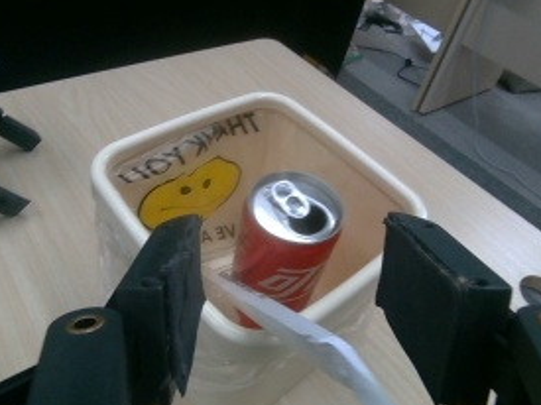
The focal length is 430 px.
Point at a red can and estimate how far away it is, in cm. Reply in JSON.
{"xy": [292, 211], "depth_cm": 23.3}
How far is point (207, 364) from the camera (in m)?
0.204
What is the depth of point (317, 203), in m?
0.240
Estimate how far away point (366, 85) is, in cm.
192.2
